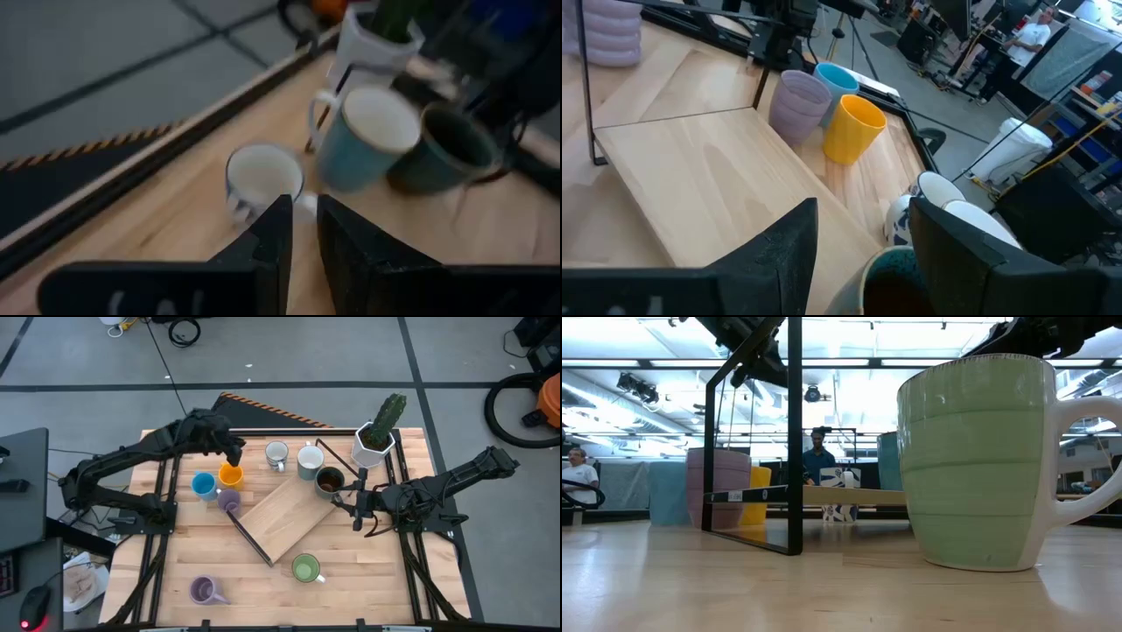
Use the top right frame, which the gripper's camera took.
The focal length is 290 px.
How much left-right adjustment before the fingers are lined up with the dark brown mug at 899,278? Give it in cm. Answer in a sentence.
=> To be in line with the dark brown mug at 899,278, the fingertips should slide 3.5 centimeters to the right.
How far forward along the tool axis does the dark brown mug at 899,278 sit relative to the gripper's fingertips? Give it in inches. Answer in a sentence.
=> Counting only the direction the gripper points, the dark brown mug at 899,278 is ahead of the jaw tips by 3.0 inches.
